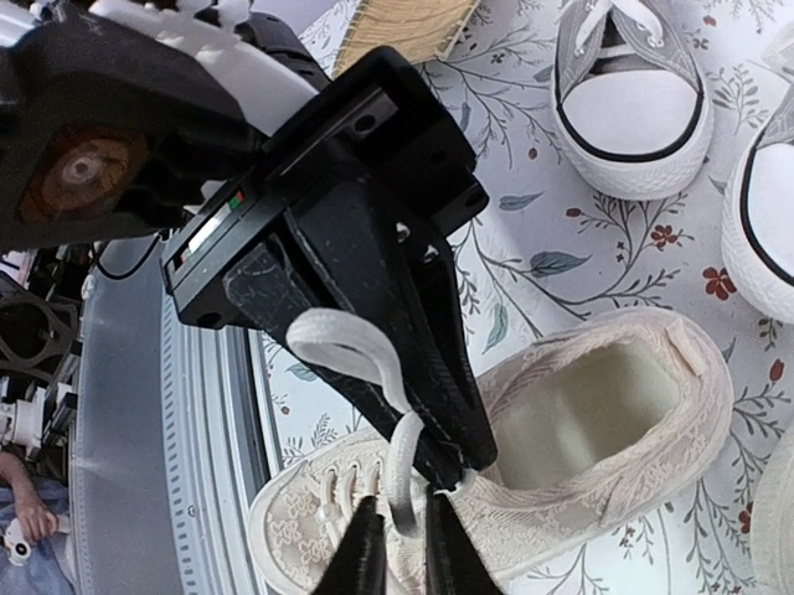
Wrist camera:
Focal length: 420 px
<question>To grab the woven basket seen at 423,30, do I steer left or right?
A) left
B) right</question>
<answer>B</answer>
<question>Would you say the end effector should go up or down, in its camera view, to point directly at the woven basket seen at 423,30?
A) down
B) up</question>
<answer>B</answer>
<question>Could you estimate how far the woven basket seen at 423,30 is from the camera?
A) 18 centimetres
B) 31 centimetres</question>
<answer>B</answer>
